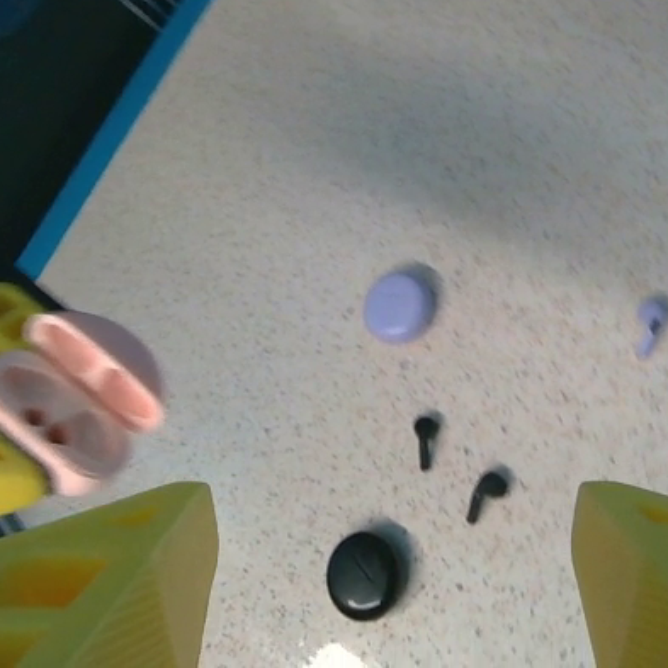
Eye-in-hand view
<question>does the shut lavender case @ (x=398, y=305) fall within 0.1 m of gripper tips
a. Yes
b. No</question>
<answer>b</answer>
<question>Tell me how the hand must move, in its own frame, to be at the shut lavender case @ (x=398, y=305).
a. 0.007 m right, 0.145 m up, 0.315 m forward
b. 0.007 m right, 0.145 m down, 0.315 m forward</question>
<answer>b</answer>
